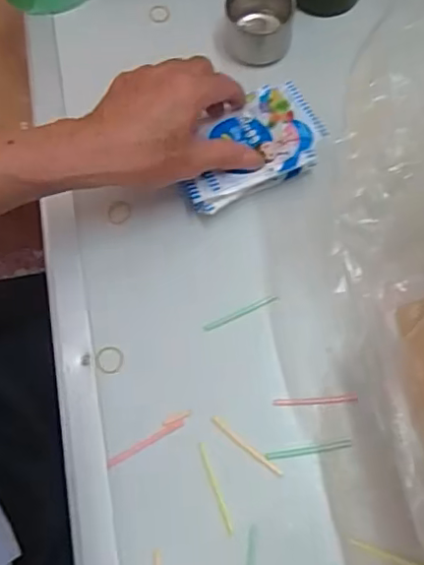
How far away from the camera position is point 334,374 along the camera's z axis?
0.442 meters

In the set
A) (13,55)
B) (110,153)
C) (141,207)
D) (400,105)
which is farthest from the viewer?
(13,55)

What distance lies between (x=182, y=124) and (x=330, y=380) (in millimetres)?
216

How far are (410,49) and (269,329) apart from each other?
23.8 cm

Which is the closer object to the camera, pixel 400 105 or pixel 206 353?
pixel 400 105

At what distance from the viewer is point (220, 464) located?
434 mm

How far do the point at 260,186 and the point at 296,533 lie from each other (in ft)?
0.841

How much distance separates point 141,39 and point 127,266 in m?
0.294

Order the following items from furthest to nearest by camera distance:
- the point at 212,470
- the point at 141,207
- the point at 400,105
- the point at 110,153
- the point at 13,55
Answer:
the point at 13,55 → the point at 141,207 → the point at 212,470 → the point at 110,153 → the point at 400,105

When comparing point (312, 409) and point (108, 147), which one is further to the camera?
point (312, 409)

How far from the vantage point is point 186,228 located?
47.9 cm

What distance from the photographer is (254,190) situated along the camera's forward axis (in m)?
0.482

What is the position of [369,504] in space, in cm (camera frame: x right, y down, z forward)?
(10.7, 15.0, 41.8)

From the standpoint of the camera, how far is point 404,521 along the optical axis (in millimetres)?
413

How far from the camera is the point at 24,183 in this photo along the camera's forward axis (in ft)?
1.254

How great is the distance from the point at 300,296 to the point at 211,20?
1.117 ft

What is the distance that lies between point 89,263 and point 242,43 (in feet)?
0.771

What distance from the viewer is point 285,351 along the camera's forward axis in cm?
45.2

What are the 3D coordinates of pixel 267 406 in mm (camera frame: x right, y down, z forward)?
(40, 89, 442)

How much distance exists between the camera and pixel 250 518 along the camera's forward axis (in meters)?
0.423

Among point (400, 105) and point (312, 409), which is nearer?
point (400, 105)

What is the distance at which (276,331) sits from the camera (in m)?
0.456

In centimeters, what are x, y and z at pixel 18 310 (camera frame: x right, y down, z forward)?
(-18.7, 2.6, 56.9)
